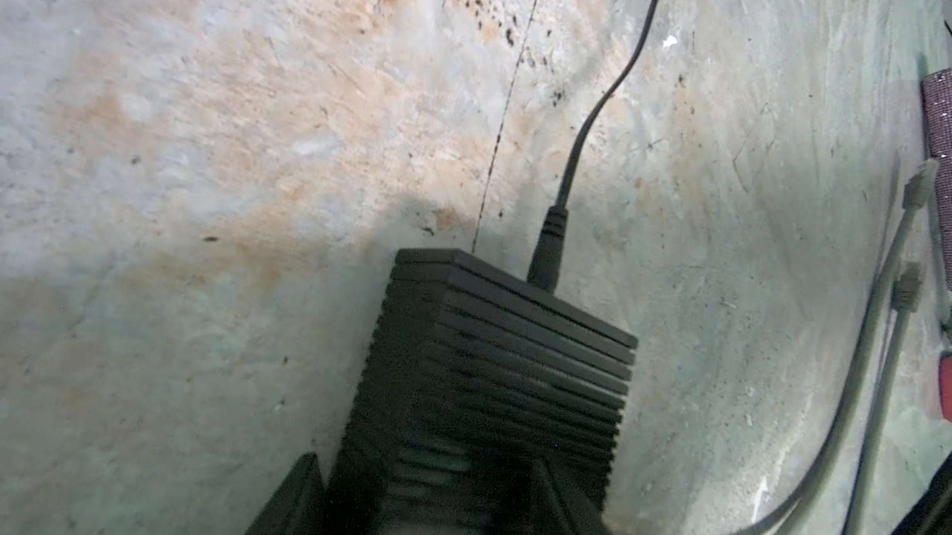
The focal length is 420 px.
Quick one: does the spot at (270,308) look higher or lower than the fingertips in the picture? higher
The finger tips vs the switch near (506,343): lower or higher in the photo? lower
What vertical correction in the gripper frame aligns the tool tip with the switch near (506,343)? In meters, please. 0.026 up
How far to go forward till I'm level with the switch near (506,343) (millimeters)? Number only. 12
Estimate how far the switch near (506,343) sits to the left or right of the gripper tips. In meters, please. 0.020 right
